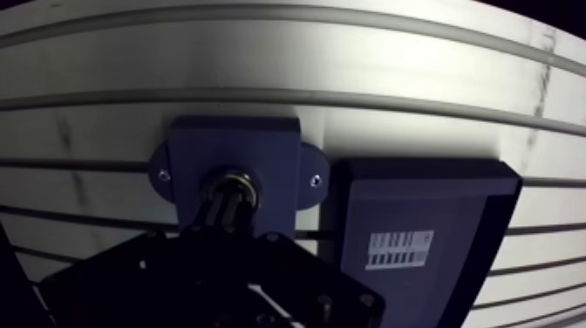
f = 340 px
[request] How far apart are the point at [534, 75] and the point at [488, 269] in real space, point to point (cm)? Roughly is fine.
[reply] approx 15 centimeters
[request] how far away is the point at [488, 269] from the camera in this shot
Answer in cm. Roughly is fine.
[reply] Close to 22 centimeters.
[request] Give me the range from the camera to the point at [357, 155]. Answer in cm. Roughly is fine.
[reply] 21 centimeters from the camera.
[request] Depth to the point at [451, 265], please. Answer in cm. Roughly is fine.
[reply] I'd say 25 centimeters.
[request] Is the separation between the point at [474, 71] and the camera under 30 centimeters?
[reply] Yes.
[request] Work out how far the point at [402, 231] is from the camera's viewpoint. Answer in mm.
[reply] The camera is 232 millimeters from the point at [402, 231].
